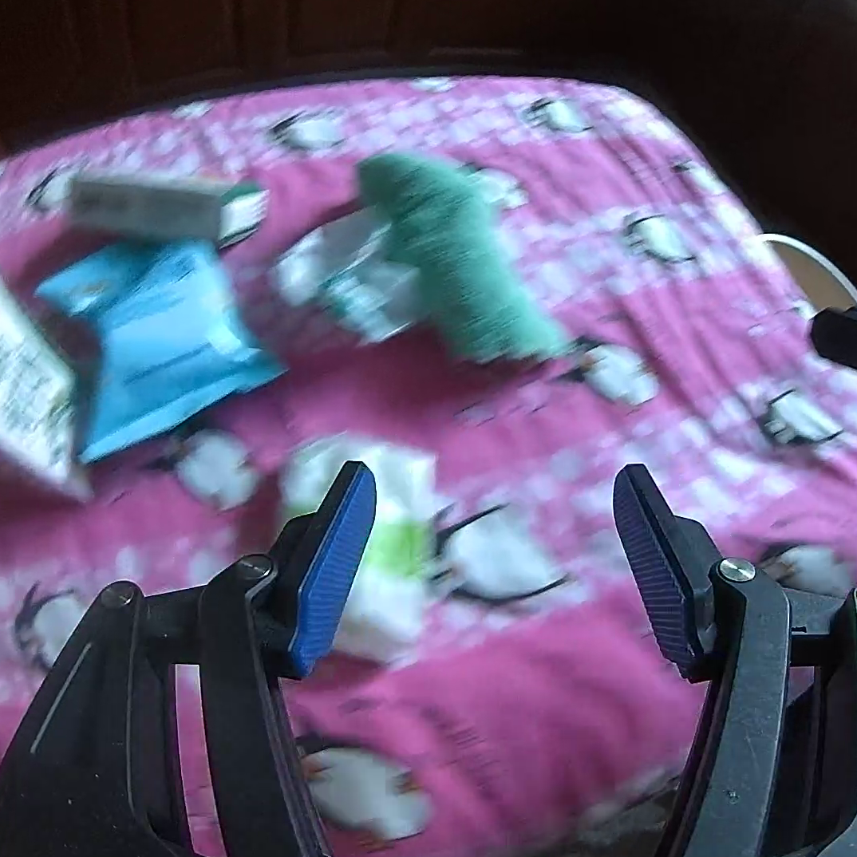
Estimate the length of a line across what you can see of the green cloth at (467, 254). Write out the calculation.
Real size: about 4.2 cm
Edge pixels: (418, 283), (497, 237)
Apparent size = sqrt((497 - 418)^2 + (283 - 237)^2) = 91 px
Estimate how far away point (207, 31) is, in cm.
81.2
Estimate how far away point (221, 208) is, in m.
0.188
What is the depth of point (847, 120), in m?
0.852
